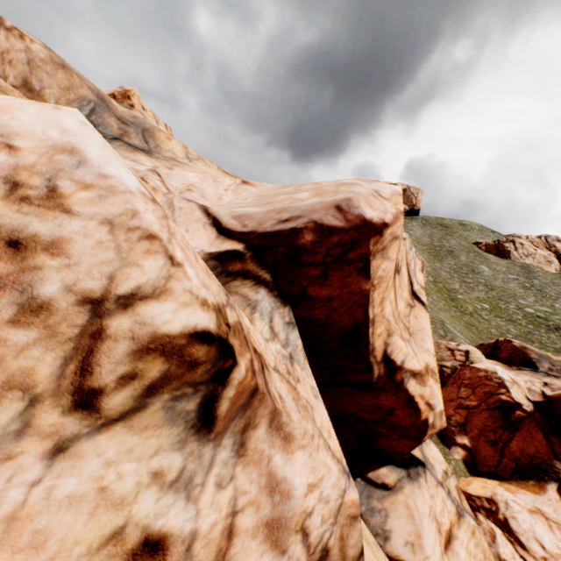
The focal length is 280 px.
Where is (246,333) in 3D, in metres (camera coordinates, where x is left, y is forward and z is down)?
(0.61, 5.05, 0.95)

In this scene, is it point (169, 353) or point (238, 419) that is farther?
point (238, 419)

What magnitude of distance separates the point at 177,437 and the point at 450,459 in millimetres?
18749

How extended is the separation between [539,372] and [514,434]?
10.5 metres

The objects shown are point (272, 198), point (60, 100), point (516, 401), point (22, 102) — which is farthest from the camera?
point (516, 401)

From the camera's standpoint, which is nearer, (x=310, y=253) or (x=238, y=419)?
(x=238, y=419)

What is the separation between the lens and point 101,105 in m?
12.4

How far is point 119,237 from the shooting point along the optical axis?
11.8ft

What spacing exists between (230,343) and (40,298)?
88.0 inches

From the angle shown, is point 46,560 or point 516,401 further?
point 516,401

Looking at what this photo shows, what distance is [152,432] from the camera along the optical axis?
11.0 feet

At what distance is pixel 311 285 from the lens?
6570 mm

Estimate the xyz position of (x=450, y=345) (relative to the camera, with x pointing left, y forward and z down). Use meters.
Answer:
(-15.39, 25.33, 5.90)

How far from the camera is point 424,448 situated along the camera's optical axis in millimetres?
10523

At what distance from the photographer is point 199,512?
361 cm

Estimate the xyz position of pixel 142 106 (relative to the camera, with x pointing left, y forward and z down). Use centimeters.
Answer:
(1370, 2783, -1726)

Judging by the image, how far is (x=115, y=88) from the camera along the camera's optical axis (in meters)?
25.6

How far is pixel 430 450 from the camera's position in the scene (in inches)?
422

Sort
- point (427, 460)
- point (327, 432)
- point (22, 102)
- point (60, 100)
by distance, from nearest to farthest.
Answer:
point (22, 102), point (327, 432), point (427, 460), point (60, 100)

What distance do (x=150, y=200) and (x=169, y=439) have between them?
11.2 feet

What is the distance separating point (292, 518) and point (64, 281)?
184 inches

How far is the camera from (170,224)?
4434mm

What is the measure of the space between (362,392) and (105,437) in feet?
21.4
